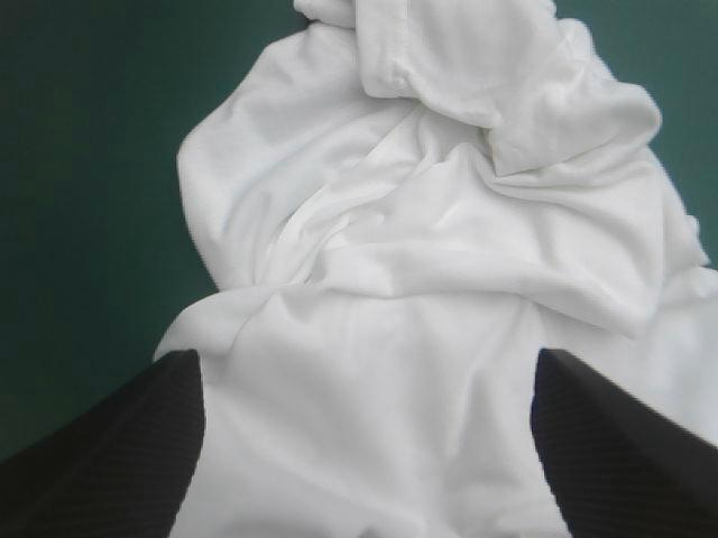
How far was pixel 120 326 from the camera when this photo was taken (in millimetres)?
258

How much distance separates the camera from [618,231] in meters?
0.25

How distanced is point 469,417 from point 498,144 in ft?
0.41

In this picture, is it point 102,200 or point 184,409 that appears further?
point 102,200

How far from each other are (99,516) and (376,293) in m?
0.18

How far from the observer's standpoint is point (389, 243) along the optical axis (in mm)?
252

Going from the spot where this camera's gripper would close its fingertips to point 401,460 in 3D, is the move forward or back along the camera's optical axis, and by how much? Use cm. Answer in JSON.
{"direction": "forward", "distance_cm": 11.0}

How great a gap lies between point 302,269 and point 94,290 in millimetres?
99

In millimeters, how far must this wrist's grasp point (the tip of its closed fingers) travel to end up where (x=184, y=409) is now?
38

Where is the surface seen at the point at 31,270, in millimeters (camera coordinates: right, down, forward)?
(-155, 13, 267)

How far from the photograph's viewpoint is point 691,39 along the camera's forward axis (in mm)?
280

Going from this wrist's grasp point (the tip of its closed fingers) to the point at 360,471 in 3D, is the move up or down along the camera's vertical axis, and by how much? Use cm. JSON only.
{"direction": "down", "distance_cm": 6.3}

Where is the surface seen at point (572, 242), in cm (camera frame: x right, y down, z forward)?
(9.7, 0.0, 25.2)

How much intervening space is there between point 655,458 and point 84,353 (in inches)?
9.64

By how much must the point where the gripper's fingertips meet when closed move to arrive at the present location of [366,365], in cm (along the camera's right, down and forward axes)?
(0.2, 2.1, 11.9)

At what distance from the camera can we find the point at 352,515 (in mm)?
228

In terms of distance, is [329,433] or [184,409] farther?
[329,433]

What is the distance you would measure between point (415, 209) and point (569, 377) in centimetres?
16.1

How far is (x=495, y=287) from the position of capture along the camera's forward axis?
0.811 feet

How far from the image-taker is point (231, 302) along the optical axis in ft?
0.84

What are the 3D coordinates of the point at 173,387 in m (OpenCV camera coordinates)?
(-0.034, 0.027, 0.104)

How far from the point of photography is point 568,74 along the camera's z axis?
0.862 ft

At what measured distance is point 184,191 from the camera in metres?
0.27

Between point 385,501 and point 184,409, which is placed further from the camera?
point 385,501

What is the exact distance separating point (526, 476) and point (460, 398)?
0.128ft
